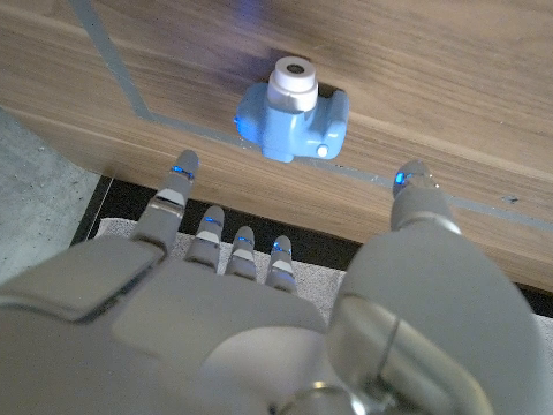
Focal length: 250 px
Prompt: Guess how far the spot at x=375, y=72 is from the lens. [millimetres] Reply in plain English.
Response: Along the camera's viewing axis, the spot at x=375, y=72 is 177 mm out.

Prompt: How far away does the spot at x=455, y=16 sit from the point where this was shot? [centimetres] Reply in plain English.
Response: The spot at x=455, y=16 lies at roughly 13.6 cm from the camera.

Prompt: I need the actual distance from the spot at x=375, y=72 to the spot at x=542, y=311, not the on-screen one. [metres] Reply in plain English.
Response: The distance separating the spot at x=375, y=72 and the spot at x=542, y=311 is roughly 0.654 m.

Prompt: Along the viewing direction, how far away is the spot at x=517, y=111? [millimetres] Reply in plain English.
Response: From the viewpoint of this photo, the spot at x=517, y=111 is 173 mm away.

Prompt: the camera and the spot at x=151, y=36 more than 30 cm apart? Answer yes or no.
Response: no

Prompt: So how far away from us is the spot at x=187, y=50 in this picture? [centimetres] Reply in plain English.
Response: Along the camera's viewing axis, the spot at x=187, y=50 is 20.3 cm out.

